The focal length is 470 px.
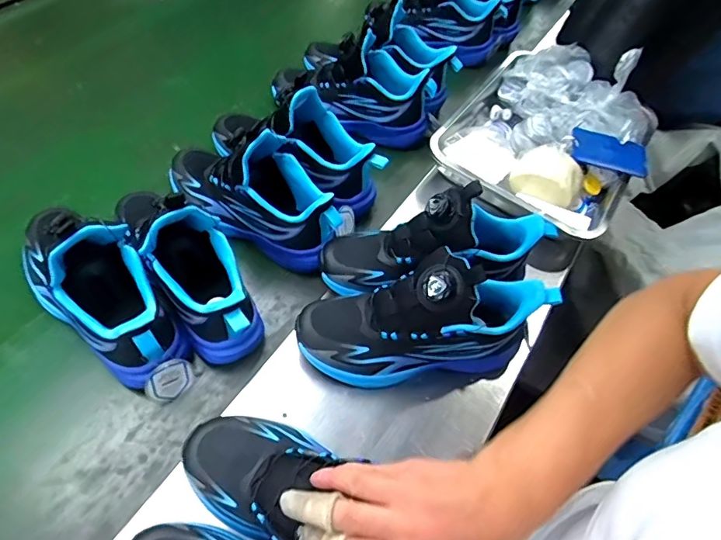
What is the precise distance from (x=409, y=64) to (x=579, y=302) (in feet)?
2.188

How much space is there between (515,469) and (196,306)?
317 mm

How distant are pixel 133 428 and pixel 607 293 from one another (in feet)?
3.160

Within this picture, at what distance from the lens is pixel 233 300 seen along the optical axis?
442mm

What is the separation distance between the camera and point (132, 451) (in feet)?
1.505

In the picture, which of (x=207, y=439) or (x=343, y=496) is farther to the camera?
(x=207, y=439)

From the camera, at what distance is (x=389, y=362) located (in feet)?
1.570

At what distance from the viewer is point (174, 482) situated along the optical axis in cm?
44.6

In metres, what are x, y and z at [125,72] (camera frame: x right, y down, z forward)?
(-0.390, -0.328, 0.777)

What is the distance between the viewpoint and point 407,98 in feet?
2.284

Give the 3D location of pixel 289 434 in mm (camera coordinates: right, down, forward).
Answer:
(-64, 148, 422)

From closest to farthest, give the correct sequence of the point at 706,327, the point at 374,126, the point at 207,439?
1. the point at 706,327
2. the point at 207,439
3. the point at 374,126

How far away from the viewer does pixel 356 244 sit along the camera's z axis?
53.9 centimetres

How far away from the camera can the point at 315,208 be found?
520 mm

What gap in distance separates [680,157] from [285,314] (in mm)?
1176

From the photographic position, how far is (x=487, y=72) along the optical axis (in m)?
0.962

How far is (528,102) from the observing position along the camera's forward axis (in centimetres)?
76.5

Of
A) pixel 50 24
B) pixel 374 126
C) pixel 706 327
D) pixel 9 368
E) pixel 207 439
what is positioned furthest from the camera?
pixel 50 24

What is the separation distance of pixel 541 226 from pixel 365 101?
0.335 meters

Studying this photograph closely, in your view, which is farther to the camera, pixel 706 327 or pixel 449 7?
pixel 449 7

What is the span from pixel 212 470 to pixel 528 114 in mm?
694

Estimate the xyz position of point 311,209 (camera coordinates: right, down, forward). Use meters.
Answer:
(-0.055, -0.067, 0.521)
